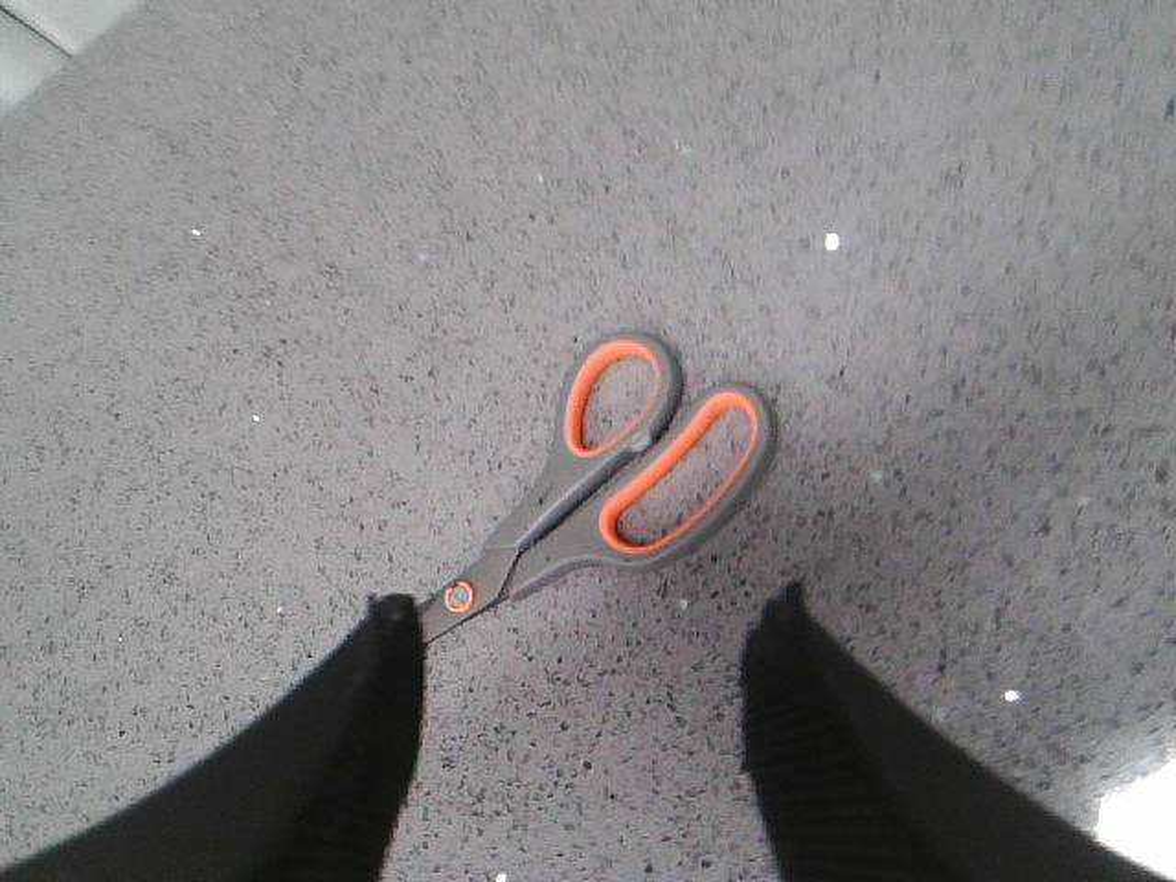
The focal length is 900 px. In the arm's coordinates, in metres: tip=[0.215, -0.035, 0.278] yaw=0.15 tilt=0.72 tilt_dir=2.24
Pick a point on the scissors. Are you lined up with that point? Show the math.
Scissors: at (581, 535)
Spot straight below the gripper: (797, 657)
Error right in the image ≈ -0.067 m
Error up in the image ≈ 0.035 m
Image right, in the arm's axes = (cos(yaw), sin(yaw)) = (cos(0.15), sin(0.15)) = (0.989, 0.149)
Image up, in the arm's axes = (-sin(yaw), cos(yaw)) = (-0.149, 0.989)
Move = error right × image right + error up × image up = -0.067 × (0.989, 0.149) + 0.035 × (-0.149, 0.989) = (-0.071, 0.025) m
Target = tip + move = (0.215, -0.035) + (-0.071, 0.025) = (0.144, -0.010) m
Length of the move = √((-0.071)² + 0.025²) = 0.075 m
Lined up (within 0.02 m)? 0.075 ≥ 0.02, so no
